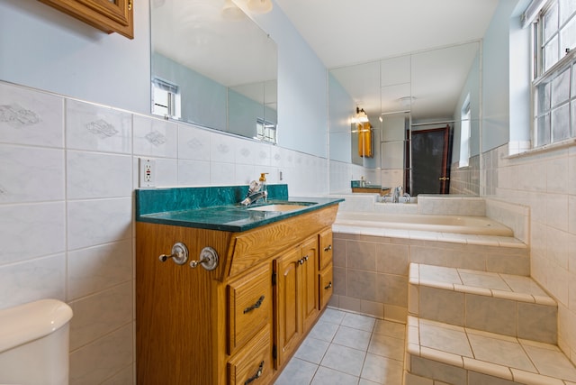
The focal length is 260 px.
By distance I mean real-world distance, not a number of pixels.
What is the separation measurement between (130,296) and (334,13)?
258cm

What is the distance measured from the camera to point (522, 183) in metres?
1.66

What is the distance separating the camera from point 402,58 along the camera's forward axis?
3.04 metres

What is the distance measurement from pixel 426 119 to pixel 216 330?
3326mm

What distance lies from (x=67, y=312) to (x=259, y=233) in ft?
1.93

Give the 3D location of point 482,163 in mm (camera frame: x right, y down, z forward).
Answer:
(1964, -290, 2574)

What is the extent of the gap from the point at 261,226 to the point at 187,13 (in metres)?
1.19

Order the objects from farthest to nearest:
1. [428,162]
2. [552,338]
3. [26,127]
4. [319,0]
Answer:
[428,162] > [319,0] > [552,338] > [26,127]

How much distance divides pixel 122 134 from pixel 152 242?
0.43m

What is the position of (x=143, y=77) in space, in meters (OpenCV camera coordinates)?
(-0.61, -0.48, 1.08)

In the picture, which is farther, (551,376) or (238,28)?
(238,28)

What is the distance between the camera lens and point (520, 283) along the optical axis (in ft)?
4.87

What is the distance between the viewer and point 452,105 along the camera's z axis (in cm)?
327

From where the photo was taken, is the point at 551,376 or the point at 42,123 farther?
the point at 551,376

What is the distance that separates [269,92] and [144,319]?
5.50 feet

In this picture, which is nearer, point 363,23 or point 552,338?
point 552,338

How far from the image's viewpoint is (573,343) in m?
1.11

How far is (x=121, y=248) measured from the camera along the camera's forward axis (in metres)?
0.98

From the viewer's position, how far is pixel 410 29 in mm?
2520

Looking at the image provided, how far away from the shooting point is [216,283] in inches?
33.5

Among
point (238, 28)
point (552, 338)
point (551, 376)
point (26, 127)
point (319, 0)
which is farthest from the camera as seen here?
point (319, 0)

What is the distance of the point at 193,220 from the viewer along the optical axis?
2.98 feet

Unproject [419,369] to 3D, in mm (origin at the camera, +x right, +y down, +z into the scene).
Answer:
(610, 817, 1183)
